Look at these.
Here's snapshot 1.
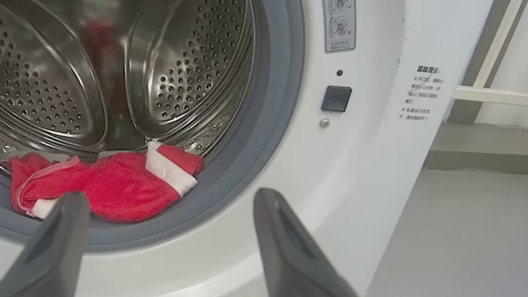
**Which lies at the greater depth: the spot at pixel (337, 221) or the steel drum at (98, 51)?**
Of the spot at pixel (337, 221) and the steel drum at (98, 51), the one sitting further away is the steel drum at (98, 51).

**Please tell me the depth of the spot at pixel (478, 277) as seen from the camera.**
The spot at pixel (478, 277) appears at a camera distance of 98.0 centimetres.

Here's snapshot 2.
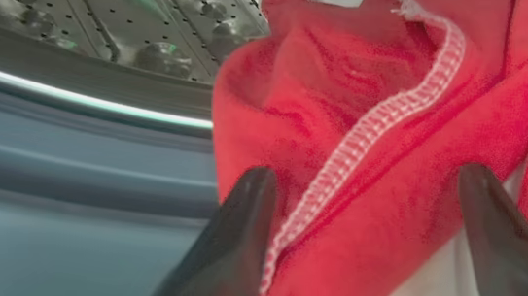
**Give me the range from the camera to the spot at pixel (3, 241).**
Looking through the camera, the spot at pixel (3, 241) is about 13.6 centimetres away.

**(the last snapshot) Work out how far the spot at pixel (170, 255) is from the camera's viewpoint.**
The picture puts the spot at pixel (170, 255) at a depth of 14.4 centimetres.

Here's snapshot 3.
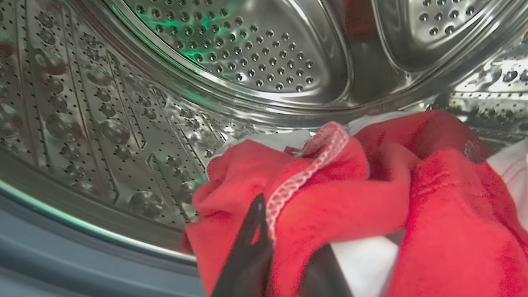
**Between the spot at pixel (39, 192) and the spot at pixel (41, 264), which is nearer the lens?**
Depth-wise, of the spot at pixel (41, 264) and the spot at pixel (39, 192), the nearer is the spot at pixel (41, 264).

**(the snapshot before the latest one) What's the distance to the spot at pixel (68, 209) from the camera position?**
The z-distance from the camera to the spot at pixel (68, 209) is 14.7 centimetres.

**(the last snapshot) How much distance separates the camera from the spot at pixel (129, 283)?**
The picture puts the spot at pixel (129, 283) at a depth of 16.0 centimetres.

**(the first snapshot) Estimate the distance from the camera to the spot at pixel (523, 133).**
The camera is separated from the spot at pixel (523, 133) by 166.4 centimetres.

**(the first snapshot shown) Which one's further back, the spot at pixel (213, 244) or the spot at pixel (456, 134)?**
Ranking the spot at pixel (213, 244) and the spot at pixel (456, 134) by depth, the farther comes out as the spot at pixel (456, 134).

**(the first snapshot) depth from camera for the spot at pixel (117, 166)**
From where the picture was taken, the spot at pixel (117, 166) is about 41.2 centimetres away.

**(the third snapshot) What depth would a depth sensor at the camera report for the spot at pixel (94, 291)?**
Measured from the camera, the spot at pixel (94, 291) is 14.9 centimetres away.

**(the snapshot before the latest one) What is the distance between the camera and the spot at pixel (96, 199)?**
The depth of the spot at pixel (96, 199) is 15.1 centimetres.

